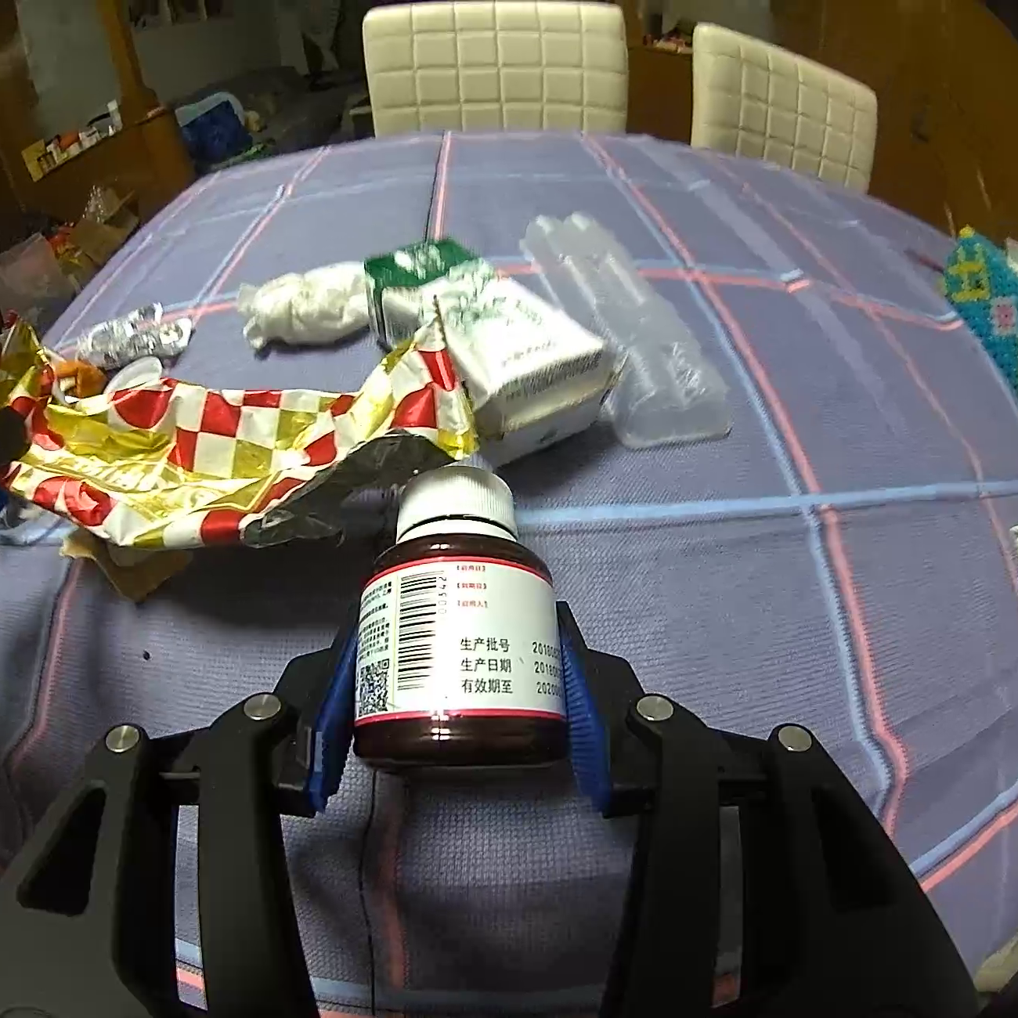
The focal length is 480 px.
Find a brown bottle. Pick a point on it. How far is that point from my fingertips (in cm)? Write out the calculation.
Where the fingertips would meet: pixel (462, 634), depth ≈ 12.9 cm
Brown bottle: pixel (460, 651), depth ≈ 8.2 cm
Forward = object depth − fingertip depth = 8.2 − 12.9 = -4.7 cm
Right of the fingertips ≈ -0.1 cm
Down from the fingertips ≈ -1.0 cm
Total distance = √(forward² + right² + down²) = √((-4.7)² + (-0.1)² + (-1.0)²) = 4.8 cm
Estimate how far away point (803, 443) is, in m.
0.17
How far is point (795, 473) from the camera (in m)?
0.16
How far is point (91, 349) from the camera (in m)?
0.21
